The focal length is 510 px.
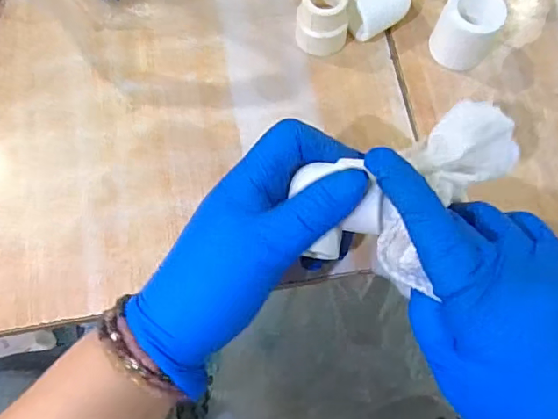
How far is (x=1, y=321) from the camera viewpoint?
28.7cm

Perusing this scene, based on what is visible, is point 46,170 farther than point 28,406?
Yes

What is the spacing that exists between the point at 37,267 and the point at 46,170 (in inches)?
2.32

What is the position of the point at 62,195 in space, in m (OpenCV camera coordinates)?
(-0.130, -0.008, 0.308)

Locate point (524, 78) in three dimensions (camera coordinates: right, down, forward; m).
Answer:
(0.160, -0.086, 0.332)

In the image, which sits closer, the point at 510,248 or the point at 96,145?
the point at 510,248

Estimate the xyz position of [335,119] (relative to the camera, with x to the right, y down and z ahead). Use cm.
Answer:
(3.6, -5.7, 32.1)

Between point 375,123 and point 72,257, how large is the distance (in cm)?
20.0

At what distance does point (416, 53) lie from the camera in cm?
34.0

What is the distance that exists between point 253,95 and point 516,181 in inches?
6.82

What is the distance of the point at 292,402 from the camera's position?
0.654 meters

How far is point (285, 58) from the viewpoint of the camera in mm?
335

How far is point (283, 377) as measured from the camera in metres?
0.659

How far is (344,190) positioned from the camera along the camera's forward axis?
211mm

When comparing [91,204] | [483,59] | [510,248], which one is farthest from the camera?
[483,59]

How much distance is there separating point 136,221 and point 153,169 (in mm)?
34

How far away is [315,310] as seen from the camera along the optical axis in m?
0.655

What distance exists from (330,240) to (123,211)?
0.140 metres

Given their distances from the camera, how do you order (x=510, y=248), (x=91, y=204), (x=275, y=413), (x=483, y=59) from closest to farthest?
(x=510, y=248) → (x=91, y=204) → (x=483, y=59) → (x=275, y=413)

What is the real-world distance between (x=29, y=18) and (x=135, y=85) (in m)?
0.092

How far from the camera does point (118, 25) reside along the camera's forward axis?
0.338 m

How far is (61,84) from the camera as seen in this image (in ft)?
1.082
